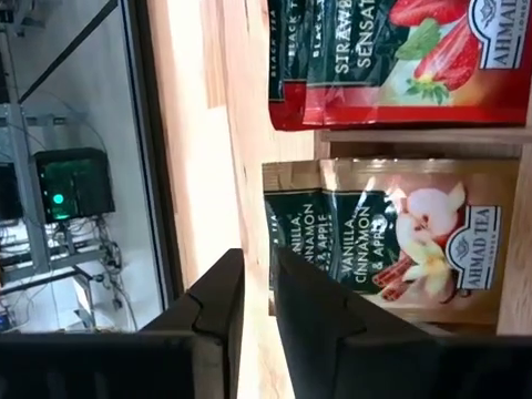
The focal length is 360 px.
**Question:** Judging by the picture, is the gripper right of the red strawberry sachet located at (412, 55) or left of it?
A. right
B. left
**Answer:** B

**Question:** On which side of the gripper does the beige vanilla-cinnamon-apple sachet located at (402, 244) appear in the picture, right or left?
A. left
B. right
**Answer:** B

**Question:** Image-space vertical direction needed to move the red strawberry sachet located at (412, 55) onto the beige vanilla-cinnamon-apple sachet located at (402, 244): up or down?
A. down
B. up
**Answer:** A

